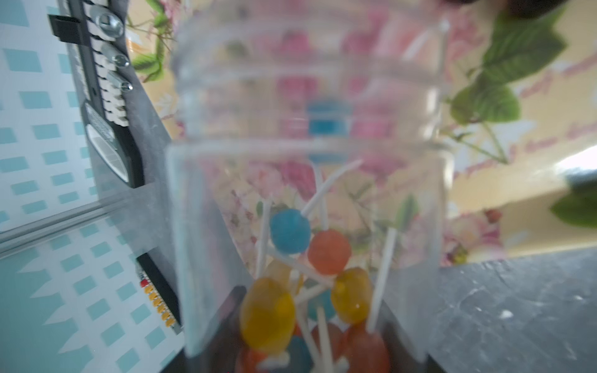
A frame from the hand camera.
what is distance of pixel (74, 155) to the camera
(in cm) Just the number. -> 42.9
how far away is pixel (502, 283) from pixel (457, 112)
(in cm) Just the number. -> 7.2
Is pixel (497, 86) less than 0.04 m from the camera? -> No.
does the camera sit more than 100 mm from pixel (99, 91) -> Yes.
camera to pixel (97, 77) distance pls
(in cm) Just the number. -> 22.5
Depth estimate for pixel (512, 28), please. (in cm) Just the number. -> 6.2
